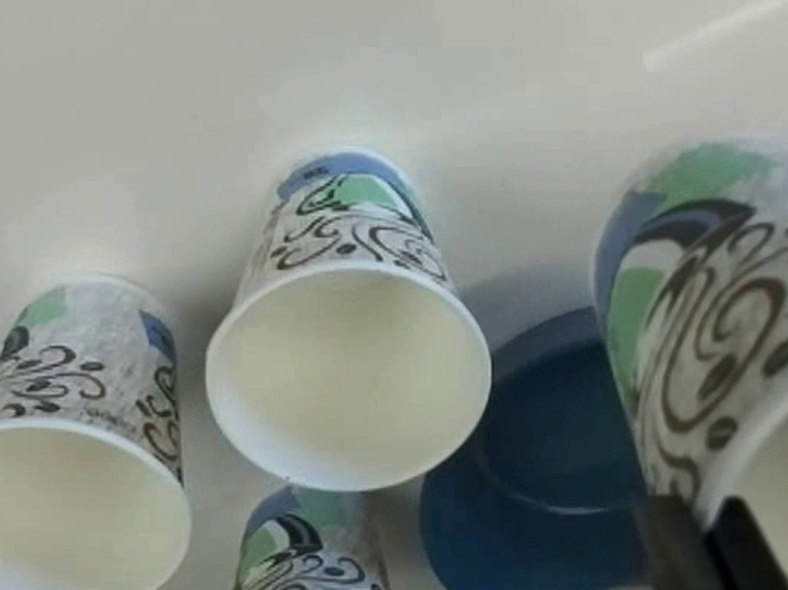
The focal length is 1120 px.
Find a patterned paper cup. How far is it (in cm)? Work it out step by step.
Position in the image: (350, 353)
Endpoints: (269, 215), (401, 481)
Size in the image = sqrt((401 - 269)**2 + (481 - 215)**2) = 297 px
Real size ~ 10.2 cm
Depth = focal length * real size / size in the image = 1120 * 10.2 / 297 = 38.5 cm
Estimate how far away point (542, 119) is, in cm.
42.6
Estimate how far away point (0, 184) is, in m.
0.414
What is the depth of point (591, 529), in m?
0.573
